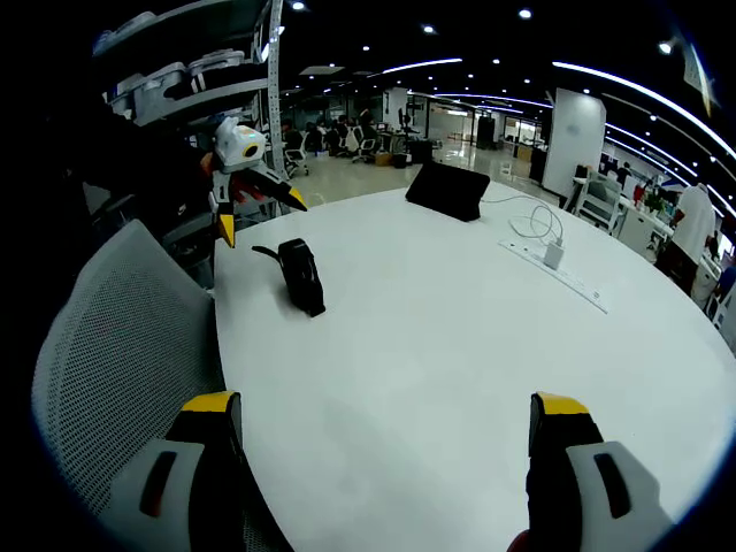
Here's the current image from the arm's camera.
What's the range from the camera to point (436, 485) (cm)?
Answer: Somewhere near 16.0 cm.
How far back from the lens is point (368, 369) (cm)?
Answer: Maybe 27.0 cm.
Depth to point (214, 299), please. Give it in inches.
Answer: 14.6 in or so.
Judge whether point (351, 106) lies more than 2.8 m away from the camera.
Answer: yes
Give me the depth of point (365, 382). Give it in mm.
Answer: Its depth is about 256 mm.
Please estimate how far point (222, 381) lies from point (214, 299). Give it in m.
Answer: Somewhere around 0.163 m.
